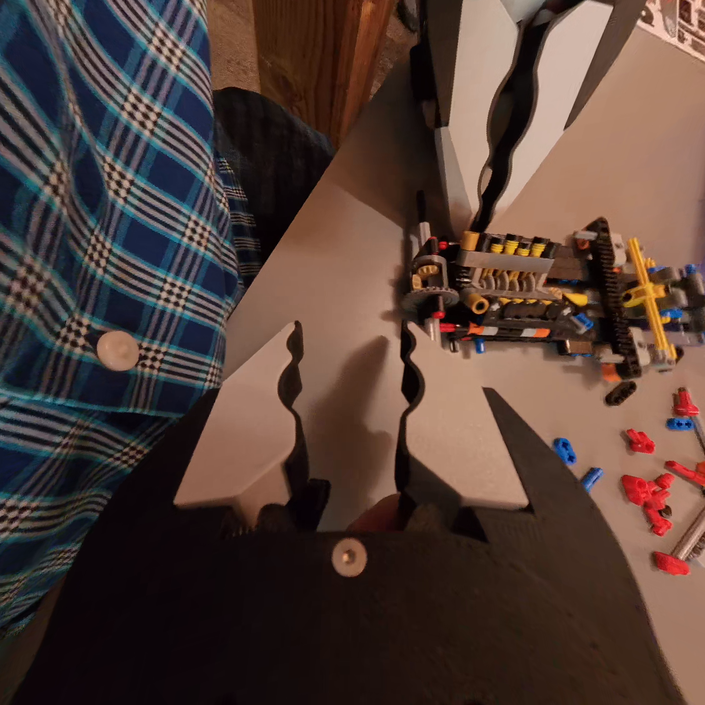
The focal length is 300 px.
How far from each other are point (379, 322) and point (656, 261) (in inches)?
8.59

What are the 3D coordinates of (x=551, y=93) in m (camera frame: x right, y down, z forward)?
(0.091, -0.118, 0.135)

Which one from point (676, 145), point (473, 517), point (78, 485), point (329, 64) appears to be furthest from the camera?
point (329, 64)

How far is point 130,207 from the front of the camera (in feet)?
0.31

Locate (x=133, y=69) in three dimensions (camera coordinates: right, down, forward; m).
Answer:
(-0.066, -0.085, 0.089)

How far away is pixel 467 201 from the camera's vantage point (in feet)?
0.52

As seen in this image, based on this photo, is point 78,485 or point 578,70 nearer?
point 78,485

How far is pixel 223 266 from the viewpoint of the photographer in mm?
140

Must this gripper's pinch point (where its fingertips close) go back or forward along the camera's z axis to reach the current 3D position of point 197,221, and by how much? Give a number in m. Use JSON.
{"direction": "back", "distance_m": 0.041}

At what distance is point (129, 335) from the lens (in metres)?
0.10

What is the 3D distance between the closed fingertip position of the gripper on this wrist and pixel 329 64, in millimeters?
555

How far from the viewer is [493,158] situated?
0.536ft

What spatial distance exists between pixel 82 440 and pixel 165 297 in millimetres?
53

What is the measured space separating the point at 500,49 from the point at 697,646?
0.33 m

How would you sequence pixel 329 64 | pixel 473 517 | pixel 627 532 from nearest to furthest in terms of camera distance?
pixel 473 517, pixel 627 532, pixel 329 64

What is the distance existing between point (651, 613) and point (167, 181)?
31.7 cm

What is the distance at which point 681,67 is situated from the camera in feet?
0.86

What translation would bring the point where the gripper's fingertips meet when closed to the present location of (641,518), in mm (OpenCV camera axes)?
(172, 114, 24)

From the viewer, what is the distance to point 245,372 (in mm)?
97

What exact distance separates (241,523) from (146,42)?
0.462 ft

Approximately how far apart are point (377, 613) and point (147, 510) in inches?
1.89

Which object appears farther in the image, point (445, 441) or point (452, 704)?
point (445, 441)

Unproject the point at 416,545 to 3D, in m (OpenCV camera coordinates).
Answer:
(0.011, 0.033, 0.051)

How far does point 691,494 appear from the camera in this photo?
0.19m

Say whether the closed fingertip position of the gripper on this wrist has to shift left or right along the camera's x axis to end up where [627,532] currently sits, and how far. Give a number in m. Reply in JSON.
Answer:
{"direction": "right", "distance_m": 0.160}

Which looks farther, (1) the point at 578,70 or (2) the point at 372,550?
(1) the point at 578,70

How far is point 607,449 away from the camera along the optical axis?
181 millimetres
